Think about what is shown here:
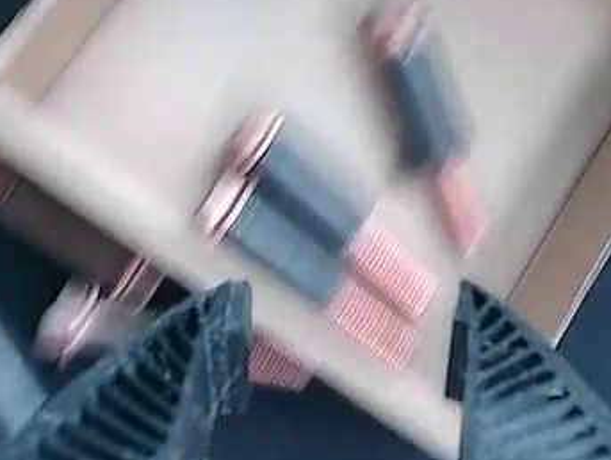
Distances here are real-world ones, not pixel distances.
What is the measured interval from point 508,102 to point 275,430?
0.124m

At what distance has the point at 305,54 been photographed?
24.2 centimetres

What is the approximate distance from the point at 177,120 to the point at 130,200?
30 millimetres

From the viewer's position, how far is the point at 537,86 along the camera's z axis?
0.255 m

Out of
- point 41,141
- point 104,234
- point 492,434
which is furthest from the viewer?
point 104,234

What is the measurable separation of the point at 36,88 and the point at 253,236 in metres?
0.071

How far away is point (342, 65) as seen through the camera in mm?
243

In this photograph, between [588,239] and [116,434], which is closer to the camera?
[116,434]

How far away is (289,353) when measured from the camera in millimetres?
231

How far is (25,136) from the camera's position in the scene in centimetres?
19.1

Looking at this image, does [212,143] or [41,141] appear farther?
[212,143]

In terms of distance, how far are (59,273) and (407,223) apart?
103 millimetres

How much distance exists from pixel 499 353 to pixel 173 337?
0.150ft

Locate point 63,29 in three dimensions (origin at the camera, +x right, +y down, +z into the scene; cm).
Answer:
(-6.3, -5.2, 20.8)

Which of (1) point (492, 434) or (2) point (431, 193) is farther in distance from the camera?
(2) point (431, 193)

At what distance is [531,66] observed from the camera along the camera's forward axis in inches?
10.01

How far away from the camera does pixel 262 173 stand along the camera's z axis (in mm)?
220

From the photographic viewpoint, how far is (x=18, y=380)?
21.4 cm

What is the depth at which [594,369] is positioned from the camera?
256 millimetres

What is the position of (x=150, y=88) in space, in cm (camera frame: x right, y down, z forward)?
(-4.5, -4.1, 23.3)

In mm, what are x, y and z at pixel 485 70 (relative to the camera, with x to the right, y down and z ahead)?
(57, -51, 252)

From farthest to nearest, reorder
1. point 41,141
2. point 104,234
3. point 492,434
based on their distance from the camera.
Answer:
point 104,234, point 41,141, point 492,434
